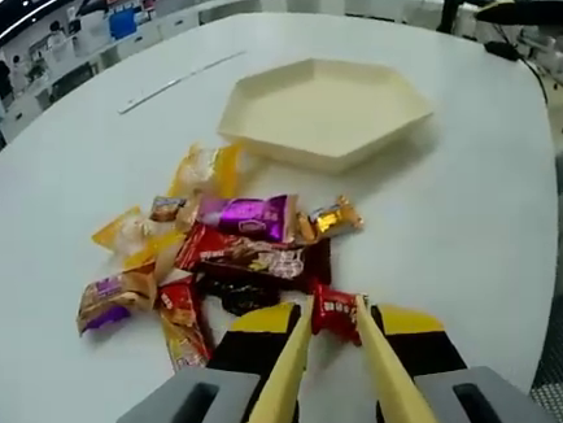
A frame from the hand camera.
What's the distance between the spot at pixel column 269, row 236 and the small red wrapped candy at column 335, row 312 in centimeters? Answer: About 6.6 cm.
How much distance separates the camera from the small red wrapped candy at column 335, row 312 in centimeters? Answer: About 12.7 cm.
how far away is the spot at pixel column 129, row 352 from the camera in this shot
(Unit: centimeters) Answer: About 14.3 cm.
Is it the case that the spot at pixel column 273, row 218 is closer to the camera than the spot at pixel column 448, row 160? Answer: Yep.
